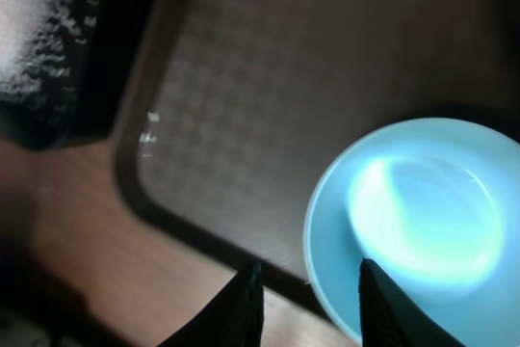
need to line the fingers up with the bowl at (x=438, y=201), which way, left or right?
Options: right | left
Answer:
right
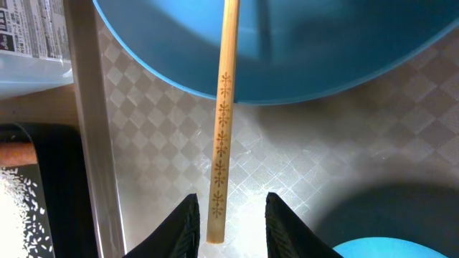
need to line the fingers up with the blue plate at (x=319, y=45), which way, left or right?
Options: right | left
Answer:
right
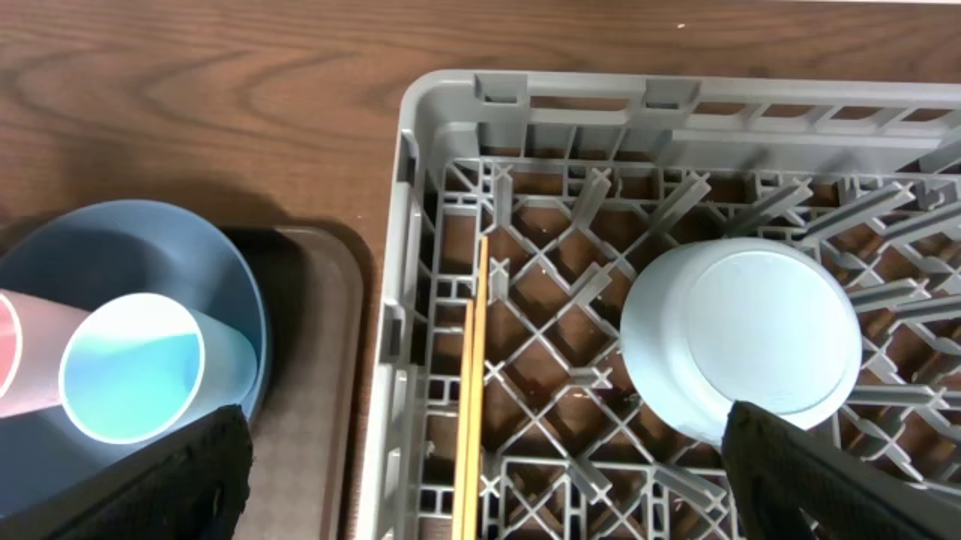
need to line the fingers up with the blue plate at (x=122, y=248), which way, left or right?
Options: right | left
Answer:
left
